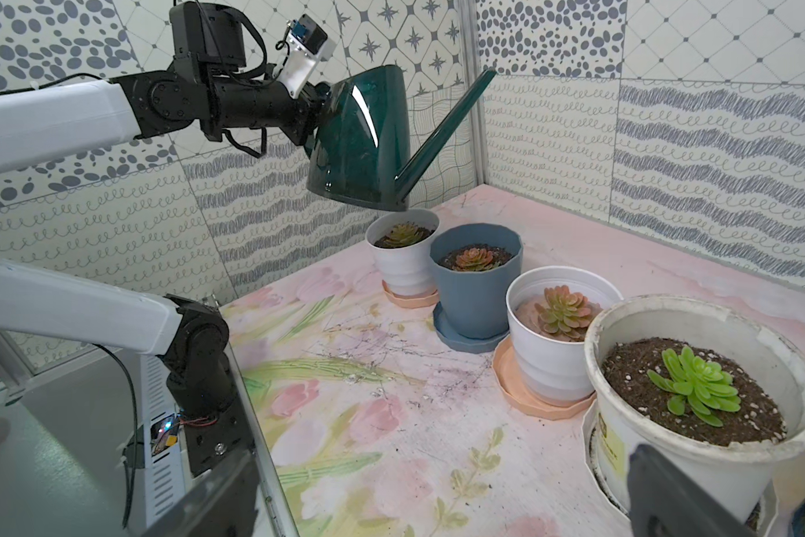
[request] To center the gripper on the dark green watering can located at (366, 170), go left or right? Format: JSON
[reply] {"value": "left"}
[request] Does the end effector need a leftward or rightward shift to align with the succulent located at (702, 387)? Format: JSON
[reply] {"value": "right"}
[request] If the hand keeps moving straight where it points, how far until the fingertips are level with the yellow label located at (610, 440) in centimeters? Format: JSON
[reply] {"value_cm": 18.0}
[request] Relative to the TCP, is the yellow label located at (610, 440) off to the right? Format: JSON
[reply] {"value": true}
